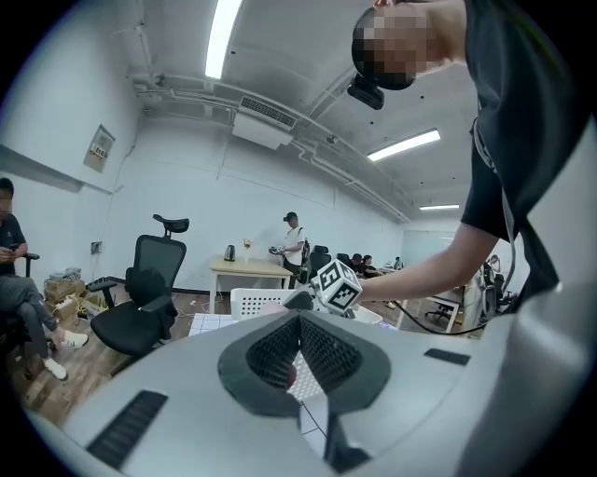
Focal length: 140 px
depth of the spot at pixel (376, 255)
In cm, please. 440.5cm
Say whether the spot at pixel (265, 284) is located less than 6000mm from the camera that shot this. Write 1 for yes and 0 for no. 1
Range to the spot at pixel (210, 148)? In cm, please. 200.1cm
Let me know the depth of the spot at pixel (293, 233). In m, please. 2.264m
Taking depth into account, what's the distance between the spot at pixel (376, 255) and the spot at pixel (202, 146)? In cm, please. 545.6cm
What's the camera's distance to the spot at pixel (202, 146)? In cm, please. 193.4cm
